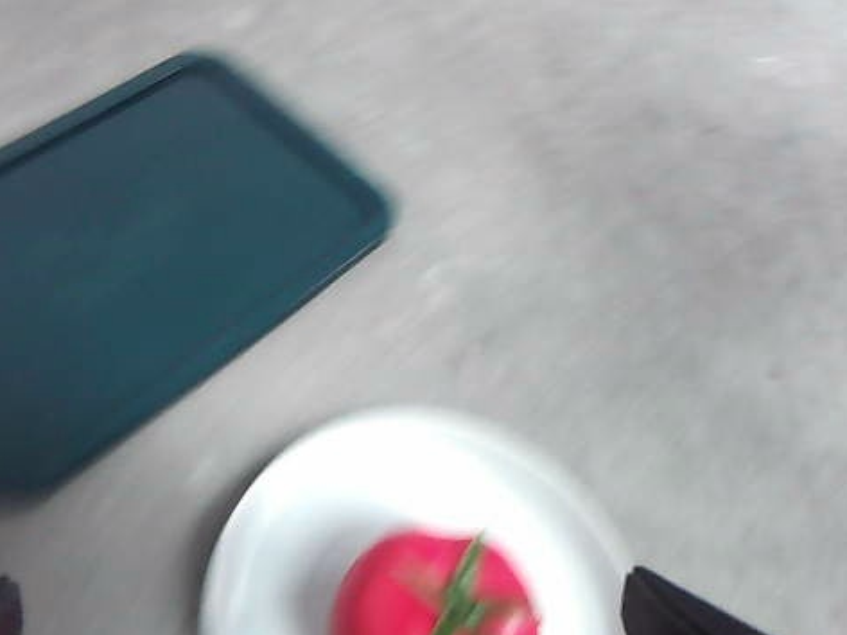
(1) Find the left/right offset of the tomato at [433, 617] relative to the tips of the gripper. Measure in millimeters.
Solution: 36 mm to the right or so.
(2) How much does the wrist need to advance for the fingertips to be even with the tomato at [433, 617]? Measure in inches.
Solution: The tomato at [433, 617]: 5 in.
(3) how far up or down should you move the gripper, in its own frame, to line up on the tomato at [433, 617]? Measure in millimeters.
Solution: The gripper should go 99 mm down.
